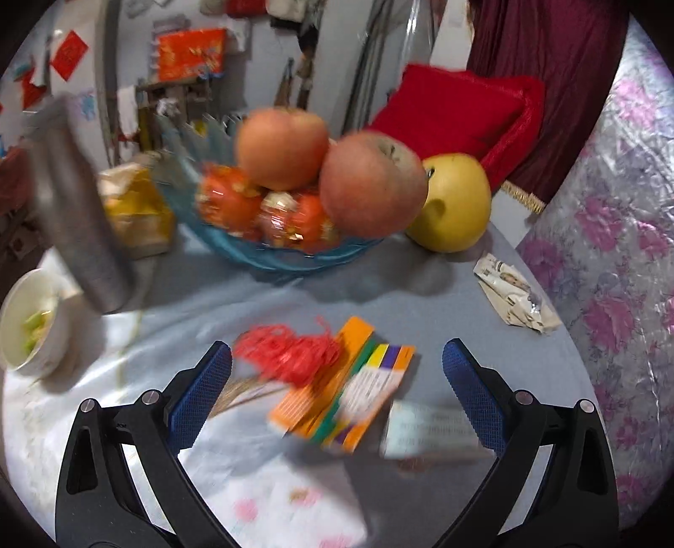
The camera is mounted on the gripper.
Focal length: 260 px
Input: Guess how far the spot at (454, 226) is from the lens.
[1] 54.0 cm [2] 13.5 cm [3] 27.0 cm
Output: 3
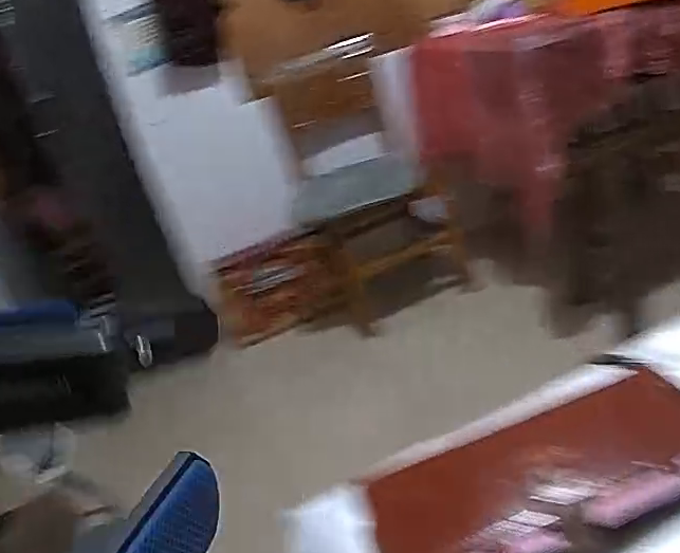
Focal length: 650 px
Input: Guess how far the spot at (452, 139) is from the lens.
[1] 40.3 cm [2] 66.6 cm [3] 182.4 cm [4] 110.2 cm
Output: 3
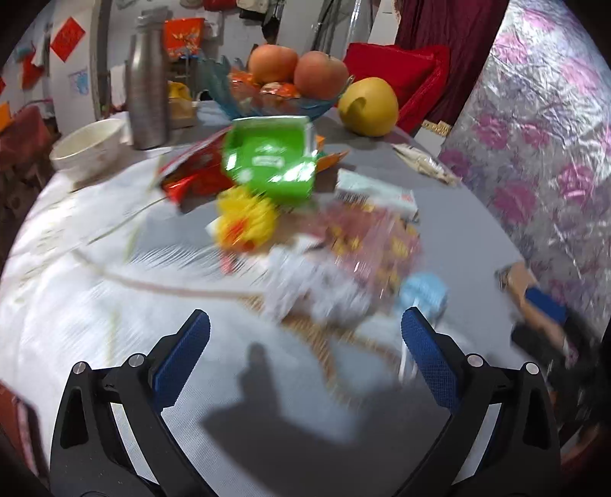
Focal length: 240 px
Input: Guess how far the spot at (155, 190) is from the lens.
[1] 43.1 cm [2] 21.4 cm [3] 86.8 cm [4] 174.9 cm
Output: 2
